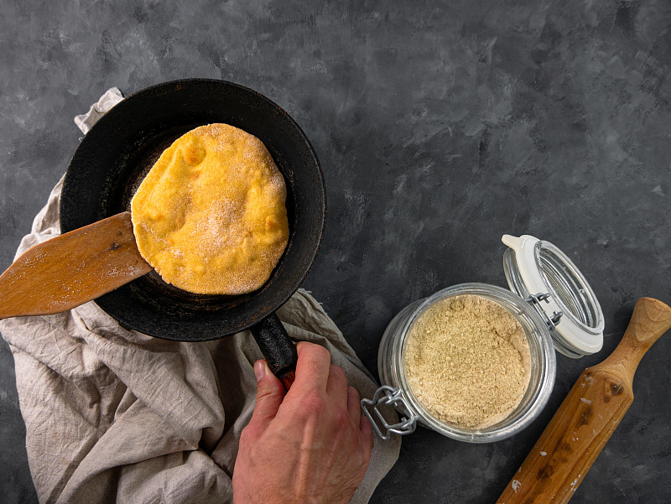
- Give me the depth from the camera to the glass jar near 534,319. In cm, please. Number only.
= 39.2
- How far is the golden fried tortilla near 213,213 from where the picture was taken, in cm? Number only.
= 37.0
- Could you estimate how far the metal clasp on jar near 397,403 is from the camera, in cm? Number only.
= 39.6
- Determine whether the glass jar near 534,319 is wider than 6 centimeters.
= yes
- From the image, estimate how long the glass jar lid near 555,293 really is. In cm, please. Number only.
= 10.8
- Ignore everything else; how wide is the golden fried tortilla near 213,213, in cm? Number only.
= 11.8
